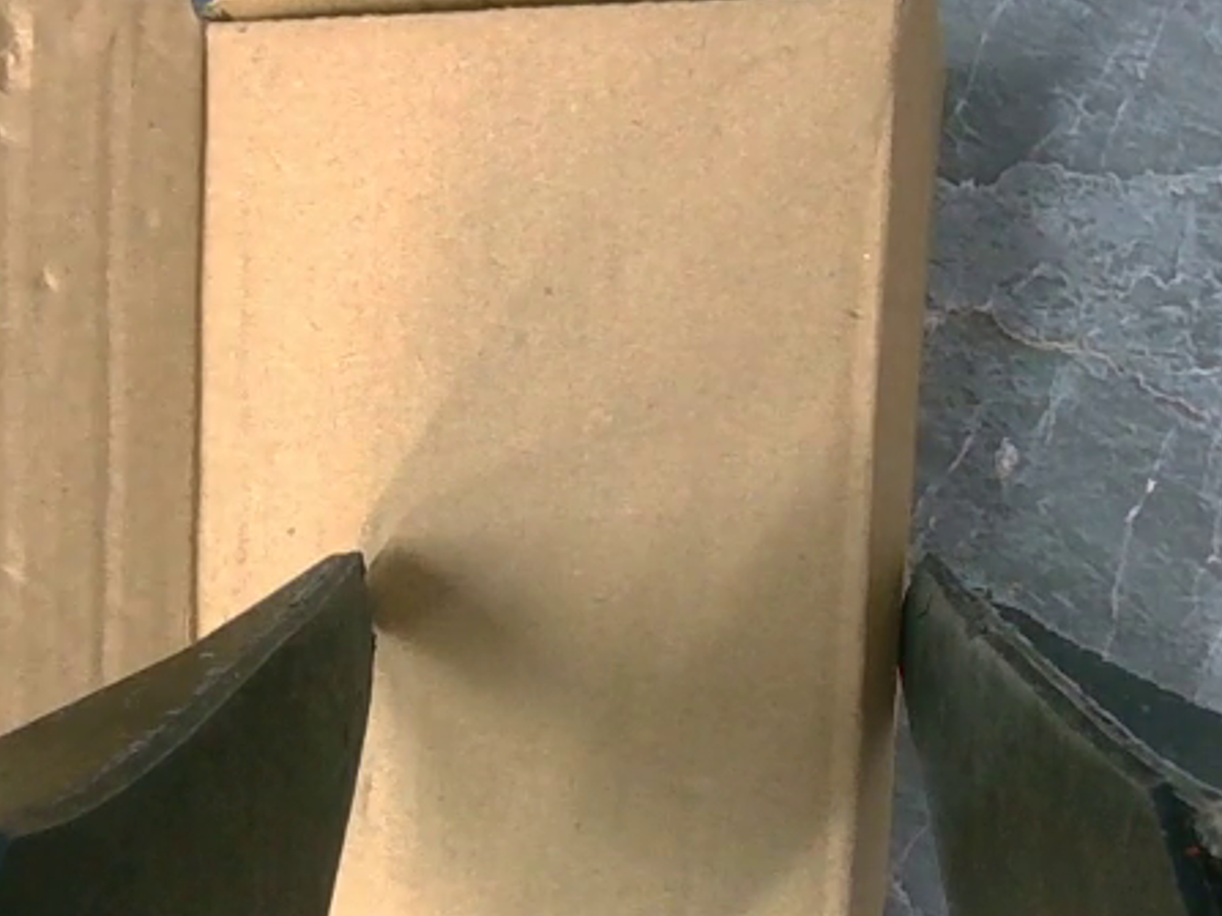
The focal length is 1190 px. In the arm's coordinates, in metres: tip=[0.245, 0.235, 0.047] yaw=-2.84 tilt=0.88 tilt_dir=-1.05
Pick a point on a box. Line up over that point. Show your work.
Box: pixel (561, 277)
Going straight down, the gripper lands at: (635, 576)
Offset right in the image ≈ -0.006 m
Offset up in the image ≈ 0.037 m
Image right, in the arm's axes = (cos(yaw), sin(yaw)) = (cos(-2.84), sin(-2.84)) = (-0.955, -0.297)
Image up, in the arm's axes = (-sin(yaw), cos(yaw)) = (0.297, -0.955)
Move = offset right × image right + offset up × image up = -0.006 × (-0.955, -0.297) + 0.037 × (0.297, -0.955) = (0.017, -0.034) m
Goal = tip + move = (0.245, 0.235) + (0.017, -0.034) = (0.262, 0.201) m
Length of the move = √(0.017² + (-0.034)²) = 0.038 m
Lined up before the move (within 0.02 m)? 0.038 ≥ 0.02, so no
